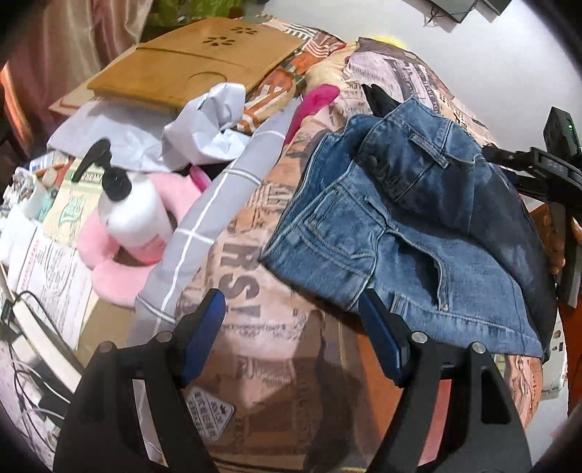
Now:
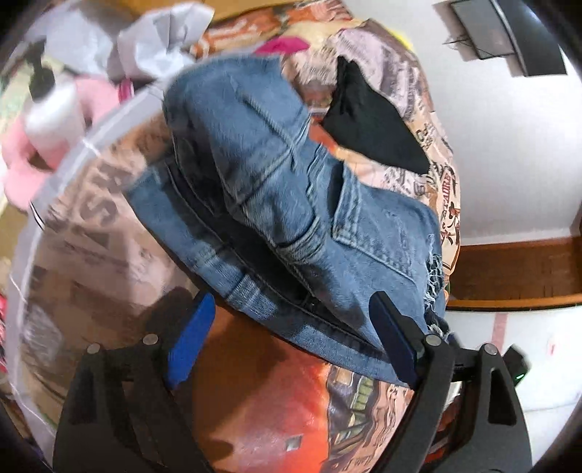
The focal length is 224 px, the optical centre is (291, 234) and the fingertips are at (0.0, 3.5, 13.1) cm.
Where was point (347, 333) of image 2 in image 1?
[477, 321]
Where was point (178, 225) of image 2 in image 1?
[323, 275]
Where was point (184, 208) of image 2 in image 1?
[322, 259]
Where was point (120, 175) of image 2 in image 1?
[249, 251]
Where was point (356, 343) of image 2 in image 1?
[486, 326]
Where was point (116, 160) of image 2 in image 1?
[238, 238]
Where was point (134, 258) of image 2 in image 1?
[288, 319]
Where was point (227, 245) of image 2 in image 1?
[371, 278]
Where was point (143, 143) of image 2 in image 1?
[258, 218]
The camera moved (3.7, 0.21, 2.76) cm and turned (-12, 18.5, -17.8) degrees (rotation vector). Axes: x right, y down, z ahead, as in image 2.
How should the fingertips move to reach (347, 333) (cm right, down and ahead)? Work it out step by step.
Same point in image 1: (477, 321)
Lens distortion: too large to triangulate
Depth by eye ≈ 14.4 cm
Right of the camera ≈ 3.9 cm
Down from the camera ≈ 7.0 cm
Offset = (right, down, depth) - fingertips = (3.9, 7.0, 14.4) - (0.0, 3.5, 13.1) = (3.9, 3.5, 1.3) cm
Between the fingers? no
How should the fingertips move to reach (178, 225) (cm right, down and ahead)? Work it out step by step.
Same point in image 1: (323, 275)
Lens distortion: too large to triangulate
Depth by eye ≈ 12.5 cm
Right of the camera ≈ -6.9 cm
Down from the camera ≈ -0.5 cm
Offset = (right, down, depth) - fingertips = (-6.9, -0.5, 12.5) - (0.0, 3.5, 13.1) = (-6.9, -4.0, -0.6) cm
Between the fingers? no
